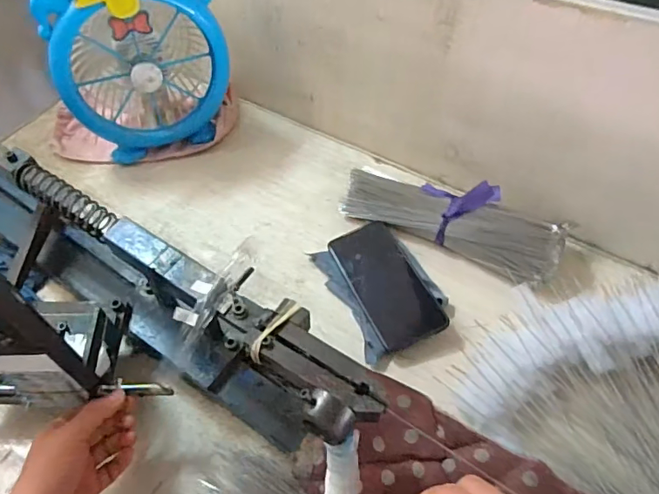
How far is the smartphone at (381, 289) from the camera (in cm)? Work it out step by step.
Opposite edges: (357, 228), (421, 342)
Real size parallel to the image plane ~ 15.2 cm
Size in pixels = sqrt((421 - 357)**2 + (342 - 228)**2) = 131 px
Focal length ~ 490 px
Depth = focal length * real size / size in pixels = 490 * 15.2 / 131 = 56.9 cm
